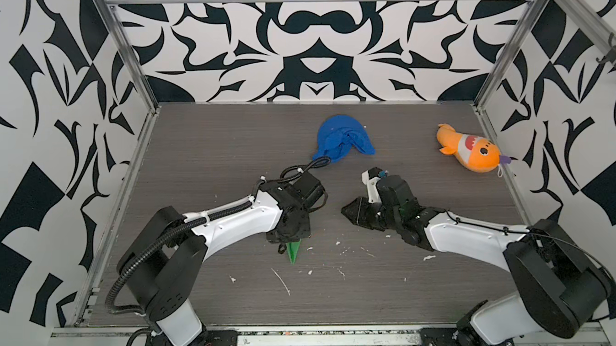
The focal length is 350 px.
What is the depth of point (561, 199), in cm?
90.4
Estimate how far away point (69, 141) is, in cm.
85.0
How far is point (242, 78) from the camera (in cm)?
120.3
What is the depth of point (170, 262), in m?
0.45
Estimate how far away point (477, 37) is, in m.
1.09
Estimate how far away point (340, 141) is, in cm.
107.3
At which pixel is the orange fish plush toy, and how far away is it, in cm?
(478, 153), 99.8 cm
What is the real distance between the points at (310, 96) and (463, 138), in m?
0.53
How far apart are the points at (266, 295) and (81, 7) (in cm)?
86.9
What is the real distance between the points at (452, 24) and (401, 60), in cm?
18.4
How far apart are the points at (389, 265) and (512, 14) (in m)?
0.81
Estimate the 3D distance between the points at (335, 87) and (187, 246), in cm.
89.9
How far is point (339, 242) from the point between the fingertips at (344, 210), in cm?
8.5
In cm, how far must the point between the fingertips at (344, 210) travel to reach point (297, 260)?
17.2
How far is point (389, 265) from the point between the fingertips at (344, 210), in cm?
17.5
